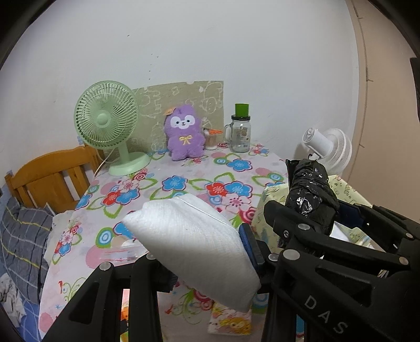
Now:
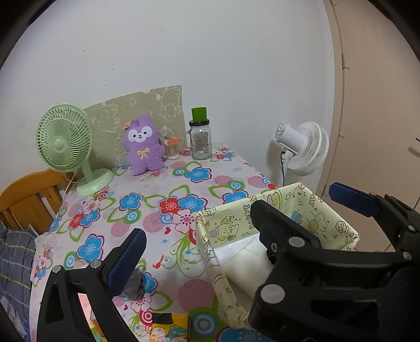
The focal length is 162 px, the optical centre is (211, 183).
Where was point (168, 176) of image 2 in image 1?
[210, 164]
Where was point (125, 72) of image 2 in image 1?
[170, 62]
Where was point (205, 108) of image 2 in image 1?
[247, 105]
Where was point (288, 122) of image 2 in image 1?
[316, 127]
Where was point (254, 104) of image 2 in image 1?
[287, 107]
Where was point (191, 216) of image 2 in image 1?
[240, 199]
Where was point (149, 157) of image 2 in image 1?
[191, 144]
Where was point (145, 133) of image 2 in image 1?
[188, 121]
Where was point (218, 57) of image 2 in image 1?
[258, 59]
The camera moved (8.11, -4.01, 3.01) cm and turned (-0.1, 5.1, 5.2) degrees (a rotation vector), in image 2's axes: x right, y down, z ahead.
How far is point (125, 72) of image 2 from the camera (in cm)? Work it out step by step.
In image 1: (170, 62)
Lens distortion: too large to triangulate
Estimated depth ≈ 44.6 cm
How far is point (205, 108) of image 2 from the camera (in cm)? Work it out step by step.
In image 1: (247, 105)
Lens distortion: too large to triangulate
Estimated depth ≈ 51.2 cm
